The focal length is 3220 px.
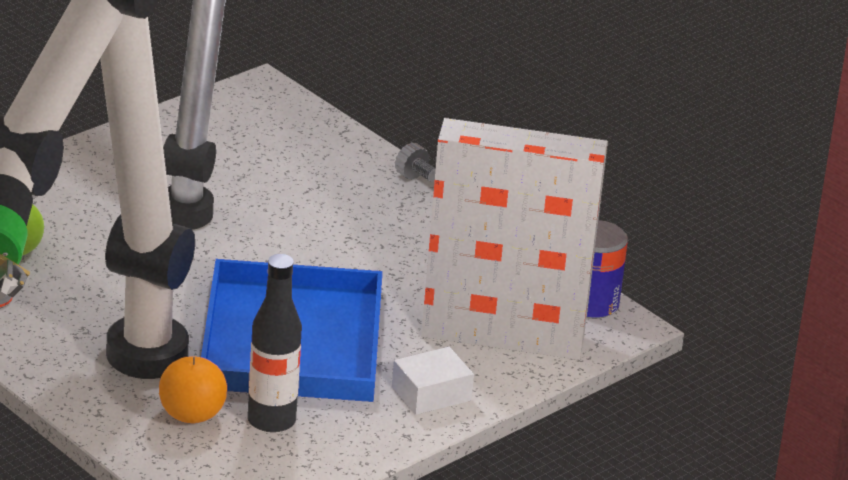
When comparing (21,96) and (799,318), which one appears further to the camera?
(799,318)

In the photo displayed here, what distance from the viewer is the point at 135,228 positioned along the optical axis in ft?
12.75

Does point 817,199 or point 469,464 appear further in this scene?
point 817,199

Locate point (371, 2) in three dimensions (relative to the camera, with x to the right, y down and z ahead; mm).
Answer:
(-106, -480, 6512)

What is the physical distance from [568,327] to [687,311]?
5.252 ft

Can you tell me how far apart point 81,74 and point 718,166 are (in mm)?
2622

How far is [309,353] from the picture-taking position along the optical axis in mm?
4067

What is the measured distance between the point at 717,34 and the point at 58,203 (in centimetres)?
246.2

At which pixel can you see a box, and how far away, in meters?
[432, 380], 3.970 meters

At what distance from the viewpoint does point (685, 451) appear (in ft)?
17.41

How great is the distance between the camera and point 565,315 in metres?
4.07

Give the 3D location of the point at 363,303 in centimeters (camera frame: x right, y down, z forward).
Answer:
(-7.8, 8.2, 417.0)

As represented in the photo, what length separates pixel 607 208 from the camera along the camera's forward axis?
233.08 inches

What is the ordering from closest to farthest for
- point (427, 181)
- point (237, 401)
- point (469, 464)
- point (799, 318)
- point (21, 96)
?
point (21, 96), point (237, 401), point (427, 181), point (469, 464), point (799, 318)

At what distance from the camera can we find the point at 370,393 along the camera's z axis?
13.083 feet

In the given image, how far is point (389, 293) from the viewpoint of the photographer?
13.777 feet

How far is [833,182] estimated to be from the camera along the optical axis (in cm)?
480.6

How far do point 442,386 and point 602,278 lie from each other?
299 mm
